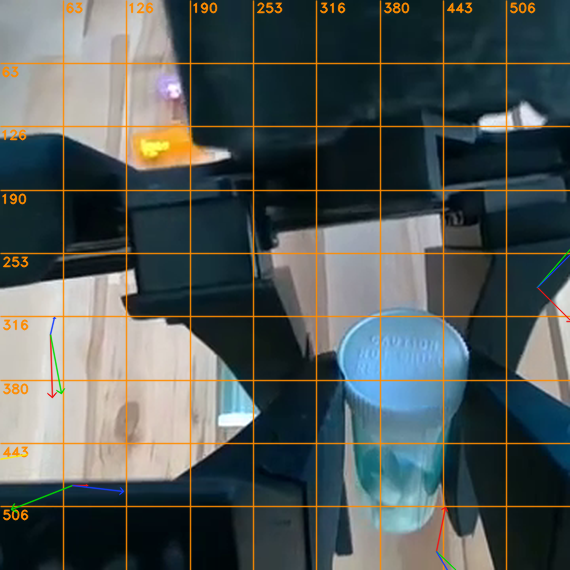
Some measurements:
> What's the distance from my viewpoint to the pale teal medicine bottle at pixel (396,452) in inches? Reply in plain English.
I'd say 4.0 in.
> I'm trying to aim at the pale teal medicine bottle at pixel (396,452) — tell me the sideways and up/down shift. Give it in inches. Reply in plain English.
You'd go 0.1 in to the left and 0.5 in down.
